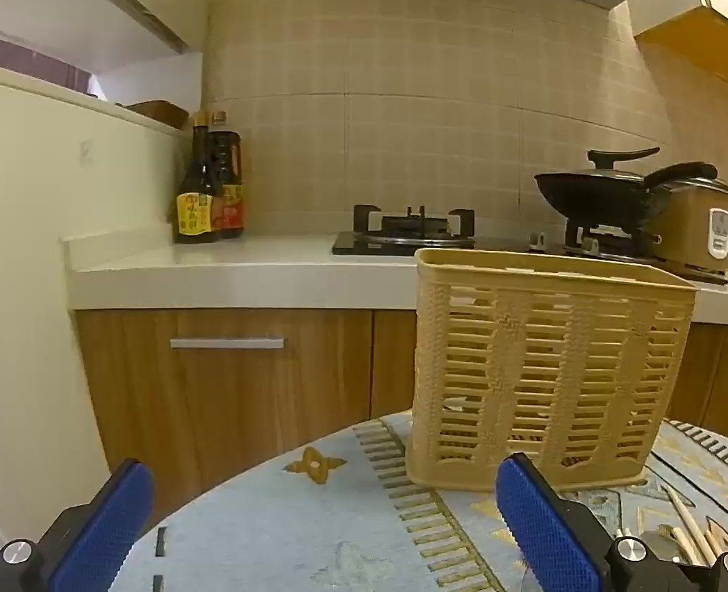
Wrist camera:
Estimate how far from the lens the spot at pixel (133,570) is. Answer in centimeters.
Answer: 16.9 centimeters.
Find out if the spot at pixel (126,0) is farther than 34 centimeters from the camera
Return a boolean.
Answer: True
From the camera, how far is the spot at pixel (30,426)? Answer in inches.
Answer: 14.3 inches.
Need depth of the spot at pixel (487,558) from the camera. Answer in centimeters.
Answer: 19.5 centimeters.
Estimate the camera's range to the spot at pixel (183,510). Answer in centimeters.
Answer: 22.4 centimeters.
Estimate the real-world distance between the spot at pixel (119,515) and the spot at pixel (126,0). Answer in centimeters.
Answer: 87.4 centimeters.
